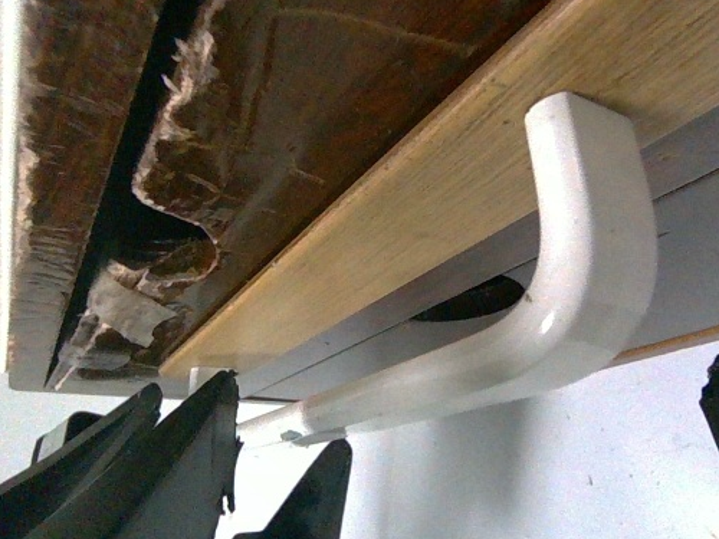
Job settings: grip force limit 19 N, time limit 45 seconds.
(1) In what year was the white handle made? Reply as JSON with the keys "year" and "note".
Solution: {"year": null, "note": "The photo can't show when the handle was made."}
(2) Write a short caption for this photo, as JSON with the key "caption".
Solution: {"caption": "Gripper close to a white handle on a wooden front"}
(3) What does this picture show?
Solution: It shows a close-up of a curved white handle fixed to a light wooden strip, with worn dark brown wood beside it and black gripper fingers at the edge.
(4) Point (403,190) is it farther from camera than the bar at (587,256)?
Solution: Yes.
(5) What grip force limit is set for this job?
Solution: The grip force limit is 19 N.
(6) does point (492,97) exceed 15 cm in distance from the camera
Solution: No.
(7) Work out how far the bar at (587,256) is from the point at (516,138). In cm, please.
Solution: ~1.9 cm.
